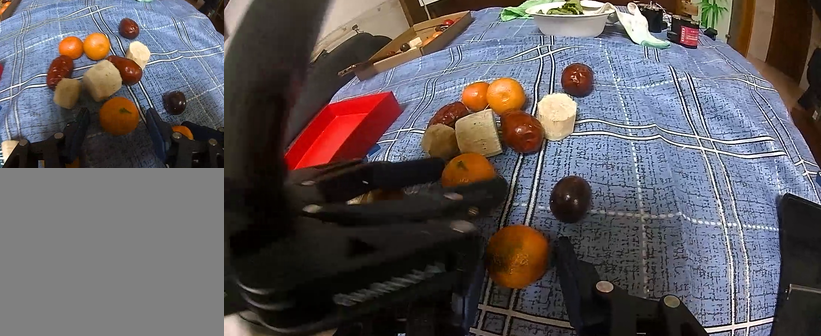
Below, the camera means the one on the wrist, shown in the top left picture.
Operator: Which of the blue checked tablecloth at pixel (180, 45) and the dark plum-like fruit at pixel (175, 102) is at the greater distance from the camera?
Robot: the blue checked tablecloth
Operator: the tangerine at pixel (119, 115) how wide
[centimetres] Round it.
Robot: approximately 4 centimetres
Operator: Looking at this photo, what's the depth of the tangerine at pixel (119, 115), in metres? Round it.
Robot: approximately 0.10 metres
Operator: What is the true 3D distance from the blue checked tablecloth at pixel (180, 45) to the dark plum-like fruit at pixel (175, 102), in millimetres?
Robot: approximately 144 millimetres
